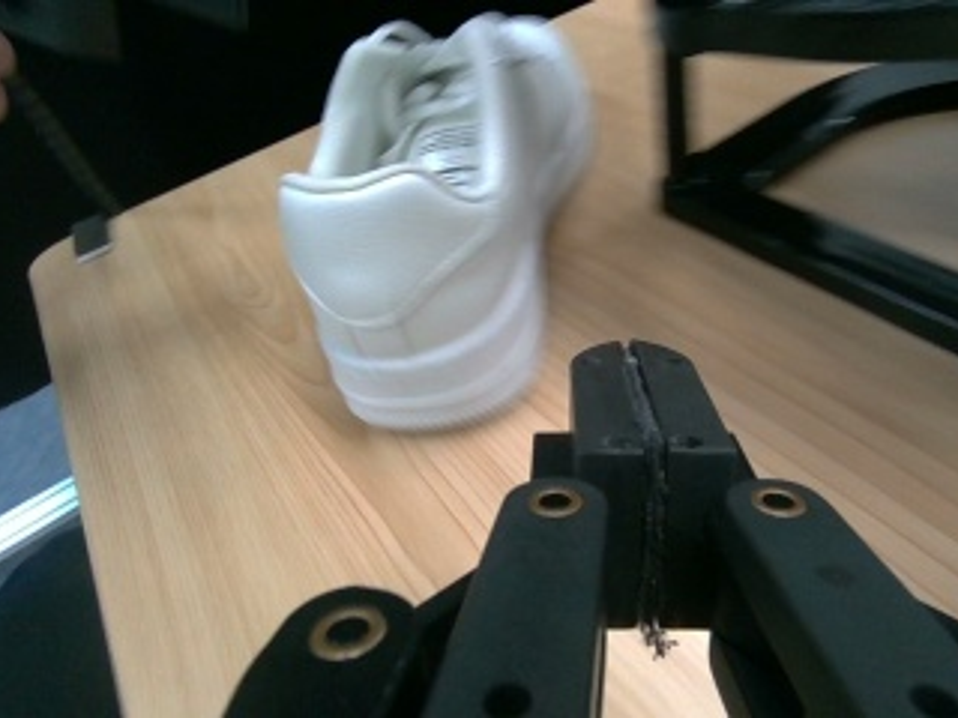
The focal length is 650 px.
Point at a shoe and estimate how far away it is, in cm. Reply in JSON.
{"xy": [420, 201], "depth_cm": 19.1}
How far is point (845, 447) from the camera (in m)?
0.211
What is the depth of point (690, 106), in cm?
28.5
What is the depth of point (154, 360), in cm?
30.4
